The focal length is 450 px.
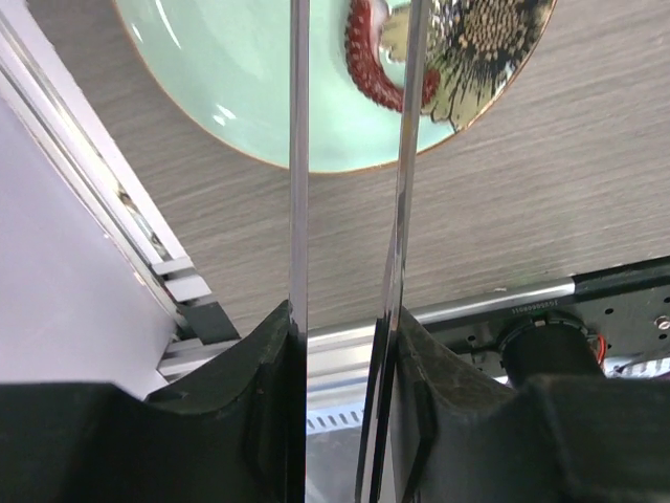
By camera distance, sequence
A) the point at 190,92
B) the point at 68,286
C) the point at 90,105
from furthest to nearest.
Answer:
the point at 68,286
the point at 90,105
the point at 190,92

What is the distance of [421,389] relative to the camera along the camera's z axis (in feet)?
0.245

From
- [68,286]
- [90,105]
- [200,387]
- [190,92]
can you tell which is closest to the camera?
[200,387]

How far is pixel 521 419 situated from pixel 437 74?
220 millimetres

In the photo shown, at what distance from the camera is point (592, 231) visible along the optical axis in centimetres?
29.3

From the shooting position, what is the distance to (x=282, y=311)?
5.16 inches

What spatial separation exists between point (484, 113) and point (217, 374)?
8.64 inches

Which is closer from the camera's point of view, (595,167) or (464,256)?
(595,167)

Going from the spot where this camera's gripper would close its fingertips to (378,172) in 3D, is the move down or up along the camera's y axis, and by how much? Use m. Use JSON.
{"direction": "up", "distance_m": 0.067}

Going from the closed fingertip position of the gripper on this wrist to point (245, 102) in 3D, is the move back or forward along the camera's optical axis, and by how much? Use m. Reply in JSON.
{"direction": "forward", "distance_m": 0.085}

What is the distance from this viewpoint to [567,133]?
0.254 meters

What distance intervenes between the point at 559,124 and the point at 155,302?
35.1 centimetres

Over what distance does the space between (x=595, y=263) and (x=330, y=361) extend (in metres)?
0.216

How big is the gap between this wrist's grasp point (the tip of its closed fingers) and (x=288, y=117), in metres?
0.129

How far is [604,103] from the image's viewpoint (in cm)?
24.2

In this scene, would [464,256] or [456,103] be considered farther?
[464,256]

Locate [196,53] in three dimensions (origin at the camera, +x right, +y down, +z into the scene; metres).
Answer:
(-0.067, -0.096, 0.222)

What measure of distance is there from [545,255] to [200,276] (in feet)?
0.838

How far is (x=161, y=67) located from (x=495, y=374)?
1.069ft

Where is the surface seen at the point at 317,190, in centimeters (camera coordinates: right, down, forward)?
(-1.0, -3.8, 28.4)

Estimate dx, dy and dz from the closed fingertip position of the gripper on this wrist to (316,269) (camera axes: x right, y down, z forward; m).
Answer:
(-0.015, -0.006, 0.175)

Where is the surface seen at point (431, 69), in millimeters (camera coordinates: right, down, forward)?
(49, -91, 226)

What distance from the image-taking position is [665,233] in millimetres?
291

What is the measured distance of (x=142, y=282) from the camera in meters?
0.399

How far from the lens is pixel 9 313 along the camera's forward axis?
11.00 inches

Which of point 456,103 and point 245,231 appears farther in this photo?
point 245,231

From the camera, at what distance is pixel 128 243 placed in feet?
1.236
